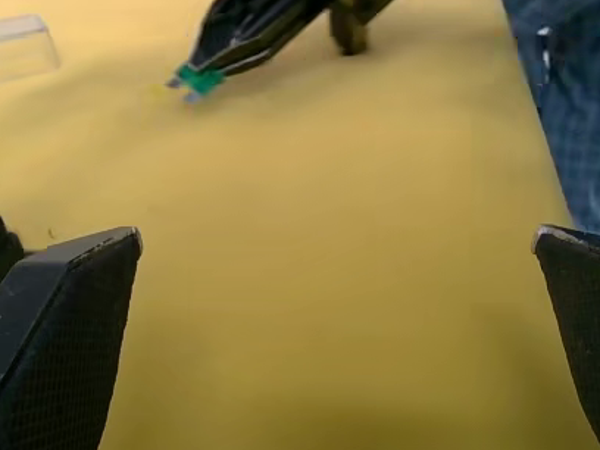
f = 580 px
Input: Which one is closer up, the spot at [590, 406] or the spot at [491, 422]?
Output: The spot at [590, 406] sits closer.
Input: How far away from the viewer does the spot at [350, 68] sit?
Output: The spot at [350, 68] sits about 0.283 meters away.
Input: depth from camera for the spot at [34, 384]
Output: It's about 0.062 meters away.
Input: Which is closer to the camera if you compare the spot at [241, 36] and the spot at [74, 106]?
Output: The spot at [241, 36] is closer.
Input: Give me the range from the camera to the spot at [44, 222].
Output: 0.191 meters or so.
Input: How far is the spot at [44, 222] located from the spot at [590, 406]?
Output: Approximately 0.167 meters.
